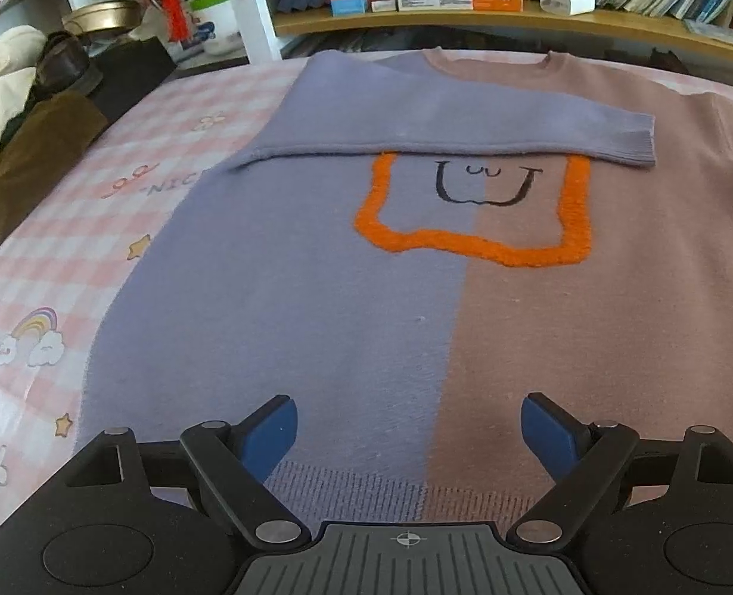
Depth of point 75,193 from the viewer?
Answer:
About 398 millimeters.
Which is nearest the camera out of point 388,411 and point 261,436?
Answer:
Point 261,436.
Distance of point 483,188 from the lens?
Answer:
About 257 millimeters.
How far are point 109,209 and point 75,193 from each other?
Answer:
About 98 millimeters.
